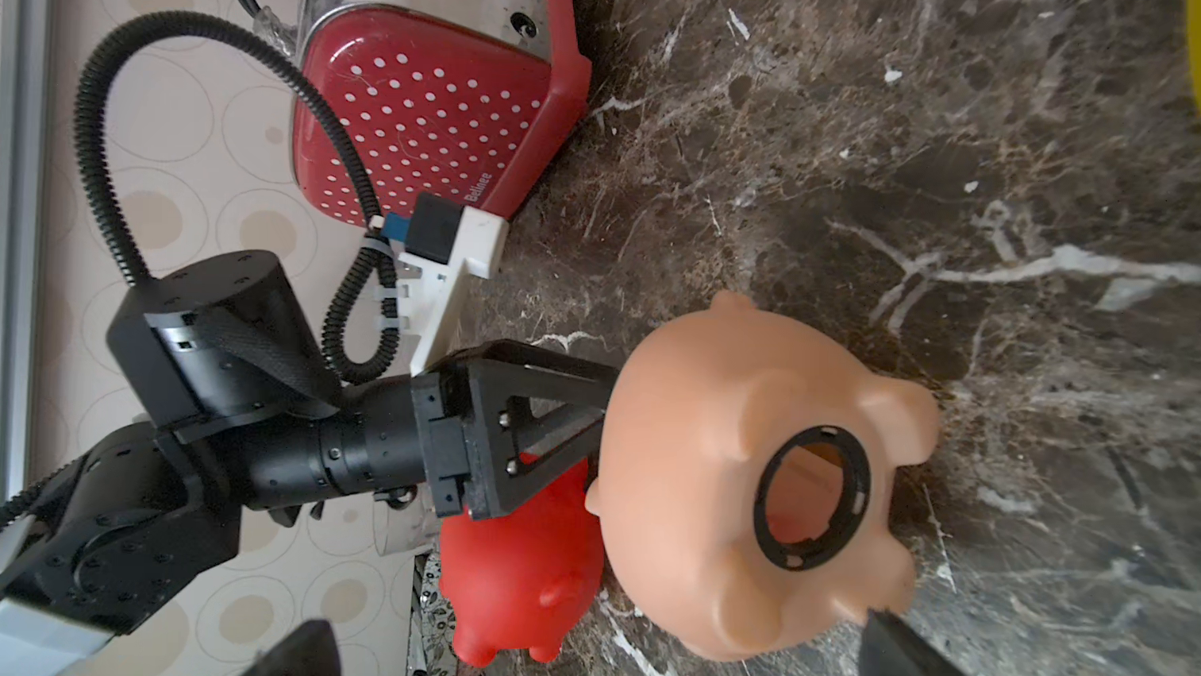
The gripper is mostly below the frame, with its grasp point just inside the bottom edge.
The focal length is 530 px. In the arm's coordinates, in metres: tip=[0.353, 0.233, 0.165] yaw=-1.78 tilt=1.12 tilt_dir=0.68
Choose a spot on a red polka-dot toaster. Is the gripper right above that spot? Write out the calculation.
Red polka-dot toaster: at (438, 51)
Spot straight below the gripper: (994, 546)
Error right in the image ≈ -0.240 m
Error up in the image ≈ 0.259 m
Image right, in the arm's axes = (cos(yaw), sin(yaw)) = (cos(-1.78), sin(-1.78)) = (-0.208, -0.978)
Image up, in the arm's axes = (-sin(yaw), cos(yaw)) = (0.978, -0.208)
Move = error right · image right + error up · image up = -0.240 · (-0.208, -0.978) + 0.259 · (0.978, -0.208) = (0.303, 0.181) m
New position = tip + move = (0.353, 0.233) + (0.303, 0.181) = (0.656, 0.414) m
Length of the move = √(0.303² + 0.181²) = 0.353 m
Lined up (within 0.02 m)? 0.353 ≥ 0.02, so no
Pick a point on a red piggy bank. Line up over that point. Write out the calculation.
Red piggy bank: at (523, 564)
Spot straight below the gripper: (994, 546)
Error right in the image ≈ -0.211 m
Error up in the image ≈ -0.040 m
Image right, in the arm's axes = (cos(yaw), sin(yaw)) = (cos(-1.78), sin(-1.78)) = (-0.208, -0.978)
Image up, in the arm's axes = (-sin(yaw), cos(yaw)) = (0.978, -0.208)
Move = error right · image right + error up · image up = -0.211 · (-0.208, -0.978) + (-0.040) · (0.978, -0.208) = (0.005, 0.215) m
New position = tip + move = (0.353, 0.233) + (0.005, 0.215) = (0.358, 0.448) m
Length of the move = √(0.005² + 0.215²) = 0.215 m
Lined up before the move (within 0.02 m)? 0.215 ≥ 0.02, so no
